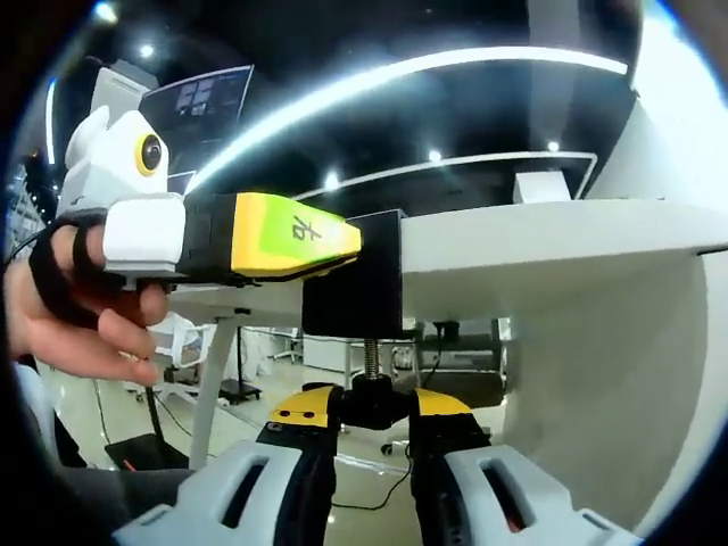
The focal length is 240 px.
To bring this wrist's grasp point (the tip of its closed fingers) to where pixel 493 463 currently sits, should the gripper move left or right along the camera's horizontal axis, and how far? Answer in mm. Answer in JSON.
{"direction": "right", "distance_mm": 23}

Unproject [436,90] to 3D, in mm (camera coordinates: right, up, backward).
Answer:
(637, 1977, -1971)

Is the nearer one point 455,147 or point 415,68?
point 415,68

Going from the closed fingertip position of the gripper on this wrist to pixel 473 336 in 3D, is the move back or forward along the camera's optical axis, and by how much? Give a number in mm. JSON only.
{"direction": "forward", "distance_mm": 1056}

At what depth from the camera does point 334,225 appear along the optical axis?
87 millimetres

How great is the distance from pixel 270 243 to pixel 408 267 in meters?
0.053

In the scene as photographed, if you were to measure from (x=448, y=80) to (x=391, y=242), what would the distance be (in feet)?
8.951

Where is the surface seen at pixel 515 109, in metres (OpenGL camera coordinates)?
(1.599, 1.898, -1.939)

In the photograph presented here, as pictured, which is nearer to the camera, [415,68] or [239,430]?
[239,430]

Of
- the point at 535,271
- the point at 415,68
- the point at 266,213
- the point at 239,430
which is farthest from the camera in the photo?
the point at 415,68

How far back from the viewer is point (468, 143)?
2688 millimetres

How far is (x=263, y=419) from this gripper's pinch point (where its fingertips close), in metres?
1.679

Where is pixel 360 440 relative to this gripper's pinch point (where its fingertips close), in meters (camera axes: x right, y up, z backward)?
(-0.106, -0.877, -0.987)

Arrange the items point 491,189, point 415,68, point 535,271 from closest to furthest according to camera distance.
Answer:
point 535,271 → point 415,68 → point 491,189

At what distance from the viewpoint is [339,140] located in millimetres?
2851

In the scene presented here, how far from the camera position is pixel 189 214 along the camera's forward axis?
59mm

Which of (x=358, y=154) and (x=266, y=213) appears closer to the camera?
(x=266, y=213)

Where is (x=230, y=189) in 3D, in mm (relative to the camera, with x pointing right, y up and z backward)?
(-2728, 1586, -3681)

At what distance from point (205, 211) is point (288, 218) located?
29mm

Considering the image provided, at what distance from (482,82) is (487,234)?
109.35 inches

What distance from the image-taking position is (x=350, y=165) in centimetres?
333.3

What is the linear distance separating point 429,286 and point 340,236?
2.25 inches

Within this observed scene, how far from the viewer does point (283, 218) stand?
7.3 cm

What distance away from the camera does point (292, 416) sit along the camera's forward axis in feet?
0.252

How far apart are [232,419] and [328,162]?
3.384 m

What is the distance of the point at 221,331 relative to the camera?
0.546 metres

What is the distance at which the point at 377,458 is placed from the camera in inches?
35.80
